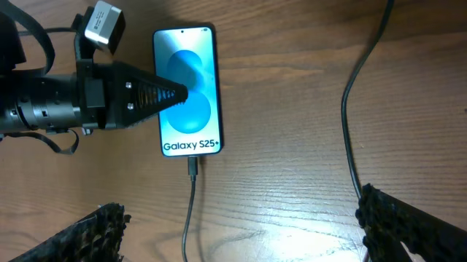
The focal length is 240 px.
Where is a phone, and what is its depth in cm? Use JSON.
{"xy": [185, 59], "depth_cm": 29.6}
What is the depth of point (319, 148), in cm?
25.2
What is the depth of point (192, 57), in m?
0.295
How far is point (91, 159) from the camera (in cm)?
40.0
